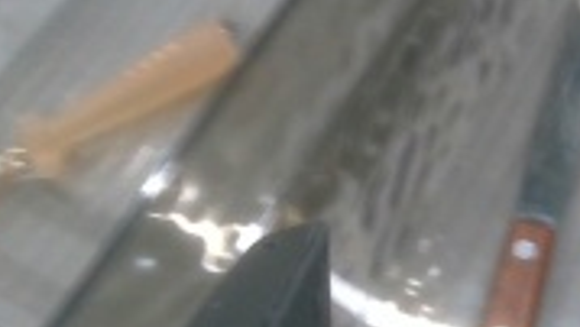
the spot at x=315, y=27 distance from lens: 18.4 centimeters.
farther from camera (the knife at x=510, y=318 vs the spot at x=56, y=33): The spot at x=56, y=33.
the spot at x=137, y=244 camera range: 15.6 centimeters.
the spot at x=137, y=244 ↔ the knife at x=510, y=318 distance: 10.0 centimeters.
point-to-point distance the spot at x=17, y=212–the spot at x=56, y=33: 7.9 centimeters.
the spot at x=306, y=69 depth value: 18.7 centimeters.
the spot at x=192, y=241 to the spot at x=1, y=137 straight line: 13.8 centimeters.
